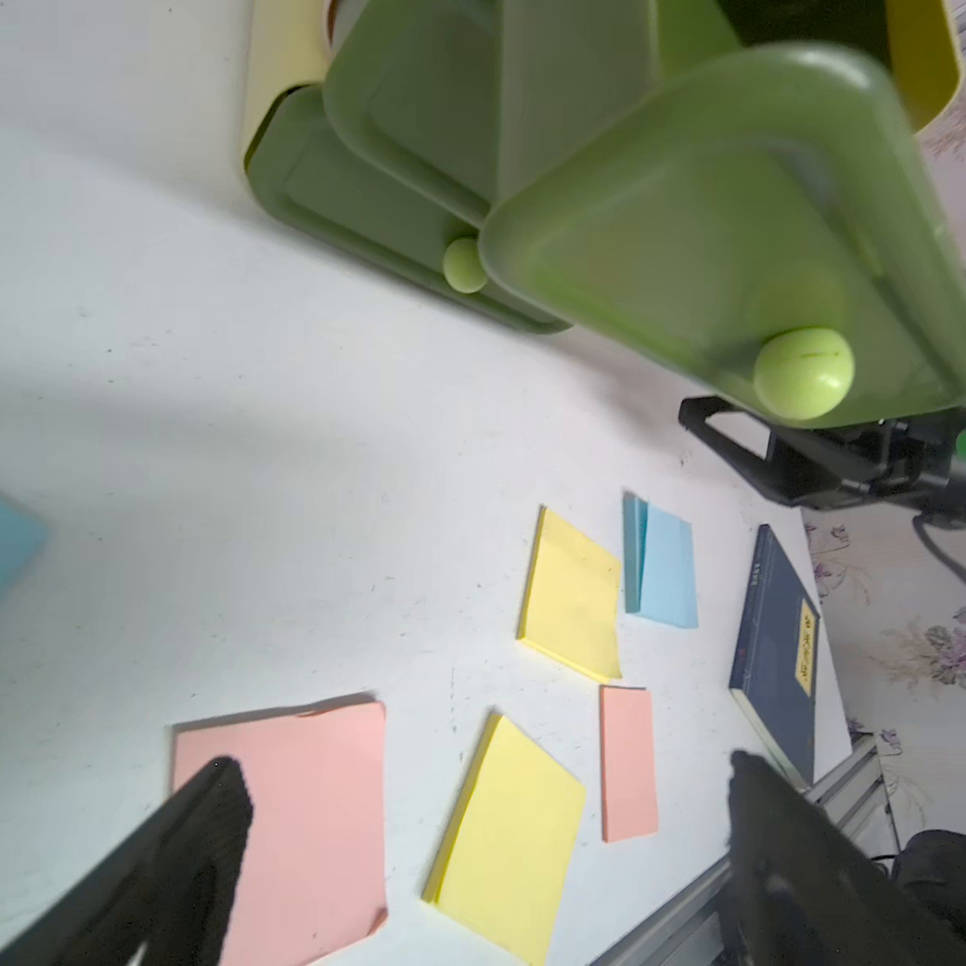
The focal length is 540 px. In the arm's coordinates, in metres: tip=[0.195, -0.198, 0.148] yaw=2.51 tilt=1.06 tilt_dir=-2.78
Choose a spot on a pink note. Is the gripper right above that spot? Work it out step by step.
Pink note: pixel (631, 813)
Where the gripper would land: (227, 736)
Offset right in the image: about 0.239 m
Offset up in the image: about -0.052 m
Image right, in the arm's axes = (cos(yaw), sin(yaw)) = (cos(2.51), sin(2.51)) = (-0.807, 0.590)
Image up, in the arm's axes = (-sin(yaw), cos(yaw)) = (-0.590, -0.807)
Move = offset right * image right + offset up * image up = 0.239 * (-0.807, 0.590) + (-0.052) * (-0.590, -0.807) = (-0.162, 0.183) m
Goal = tip + move = (0.195, -0.198) + (-0.162, 0.183) = (0.033, -0.015) m
Length of the move = sqrt((-0.162)^2 + 0.183^2) = 0.244 m
Lined up (within 0.02 m)? 0.244 >= 0.02, so no
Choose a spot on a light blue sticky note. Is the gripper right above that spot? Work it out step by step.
Light blue sticky note: pixel (658, 538)
Where the gripper would land: (227, 736)
Offset right in the image: about 0.276 m
Offset up in the image: about 0.110 m
Image right, in the arm's axes = (cos(yaw), sin(yaw)) = (cos(2.51), sin(2.51)) = (-0.807, 0.590)
Image up, in the arm's axes = (-sin(yaw), cos(yaw)) = (-0.590, -0.807)
Move = offset right * image right + offset up * image up = 0.276 * (-0.807, 0.590) + 0.110 * (-0.590, -0.807) = (-0.288, 0.074) m
Goal = tip + move = (0.195, -0.198) + (-0.288, 0.074) = (-0.093, -0.124) m
Length of the move = sqrt((-0.288)^2 + 0.074^2) = 0.297 m
Lined up (within 0.02 m)? 0.297 >= 0.02, so no
